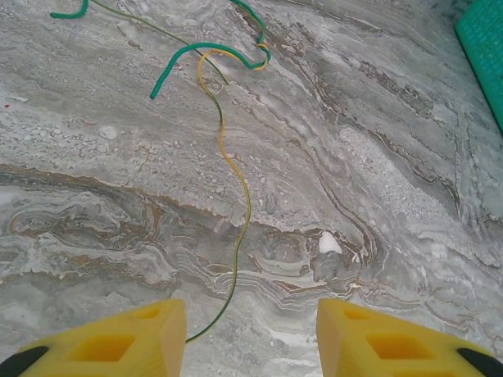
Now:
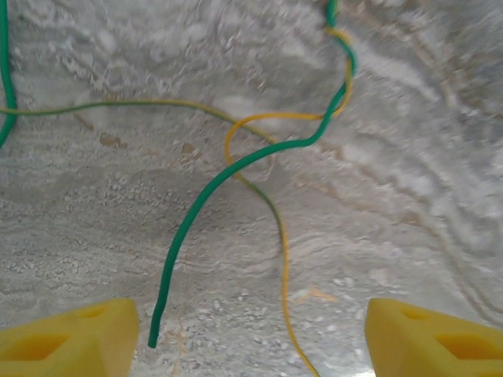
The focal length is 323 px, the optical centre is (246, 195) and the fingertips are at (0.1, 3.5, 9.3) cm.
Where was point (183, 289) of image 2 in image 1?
[157, 127]
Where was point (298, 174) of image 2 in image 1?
[235, 98]
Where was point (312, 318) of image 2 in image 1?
[234, 171]
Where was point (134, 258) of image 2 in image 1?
[131, 101]
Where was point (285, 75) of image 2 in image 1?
[234, 55]
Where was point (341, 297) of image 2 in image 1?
[252, 166]
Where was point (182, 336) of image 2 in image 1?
[149, 151]
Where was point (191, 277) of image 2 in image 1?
[163, 122]
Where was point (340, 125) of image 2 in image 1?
[259, 86]
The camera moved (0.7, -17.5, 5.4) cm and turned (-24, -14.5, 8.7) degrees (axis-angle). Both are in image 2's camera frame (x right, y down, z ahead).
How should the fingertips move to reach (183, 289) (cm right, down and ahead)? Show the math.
Same point in image 1: (157, 127)
Lens distortion: small
With the camera's turn undone = (157, 127) rotated by (24, 14.5, -8.7) degrees = (211, -20)
Disparity in y = -20 - 289 = -309 px
Pixels from centre = -20 - 195 = -215 px
Depth = (focal length * move down - pixels from centre * move ahead) / disparity = (323 * (-17.5) - (-215) * 5.4) / (-309) = (-5652.5 - (-1161)) / (-309) = -4491.5 / (-309) = 14.5 cm
Right of the camera = (x - centre x) * depth / focal length = (183 - 246) * 14.5 / 323 = -2.8 cm
Down from the camera = (y - centre y) * depth / focal length = (289 - 195) * 14.5 / 323 = 4.2 cm
From the fingertips = (right, down, depth) - fingertips = (-2.8, 4.2, 14.5) - (0.1, 3.5, 9.3) = (-2.9, 0.7, 5.2) cm
Would closing now pinch that exact spot? no
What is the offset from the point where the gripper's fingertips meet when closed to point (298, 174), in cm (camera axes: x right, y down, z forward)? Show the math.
Same point in image 1: (235, 98)
Lens distortion: small
With the camera's turn undone = (235, 98) rotated by (24, 14.5, -8.7) degrees = (296, -91)
Disparity in y = -91 - 174 = -265 px
Pixels from centre = -91 - 195 = -286 px
Depth = (focal length * move down - pixels from centre * move ahead) / disparity = (323 * (-17.5) - (-286) * 5.4) / (-265) = (-5652.5 - (-1544.4)) / (-265) = -4108.1 / (-265) = 15.5 cm
Right of the camera = (x - centre x) * depth / focal length = (298 - 246) * 15.5 / 323 = 2.5 cm
Down from the camera = (y - centre y) * depth / focal length = (174 - 195) * 15.5 / 323 = -1.0 cm
From the fingertips = (right, down, depth) - fingertips = (2.5, -1.0, 15.5) - (0.1, 3.5, 9.3) = (2.4, -4.5, 6.2) cm
Would closing now pinch that exact spot? no
